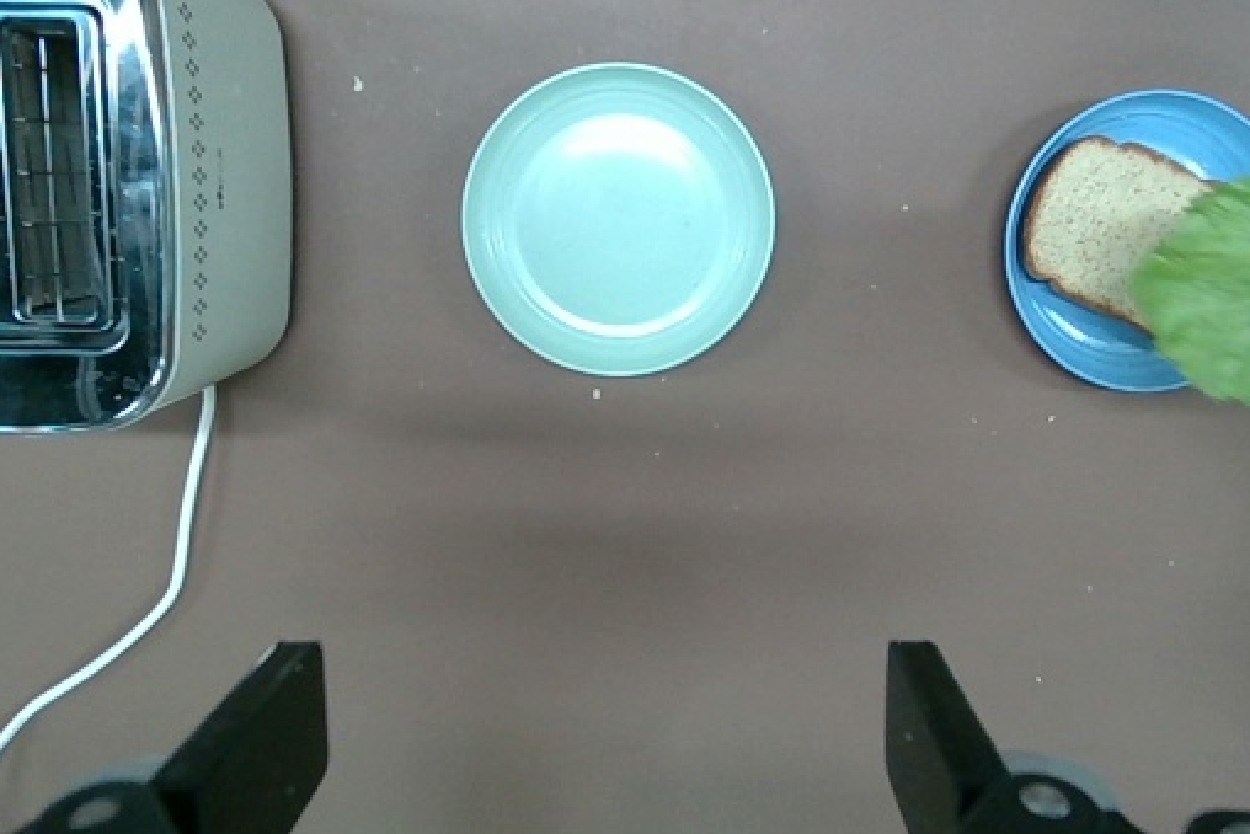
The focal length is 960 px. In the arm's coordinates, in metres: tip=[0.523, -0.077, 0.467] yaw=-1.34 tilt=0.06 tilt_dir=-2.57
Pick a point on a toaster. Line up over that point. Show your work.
Toaster: pixel (124, 62)
Spot straight below the gripper: (639, 289)
Offset right in the picture: about -0.229 m
Offset up in the picture: about 0.135 m
Picture right, in the arm's axes = (cos(yaw), sin(yaw)) = (cos(-1.34), sin(-1.34)) = (0.229, -0.973)
Picture up, in the arm's axes = (-sin(yaw), cos(yaw)) = (0.973, 0.229)
Move = offset right * picture right + offset up * picture up = -0.229 * (0.229, -0.973) + 0.135 * (0.973, 0.229) = (0.079, 0.254) m
Goal = tip + move = (0.523, -0.077) + (0.079, 0.254) = (0.602, 0.177) m
Distance to move = sqrt(0.079^2 + 0.254^2) = 0.266 m
Lined up already (within 0.02 m)? 0.266 >= 0.02, so no
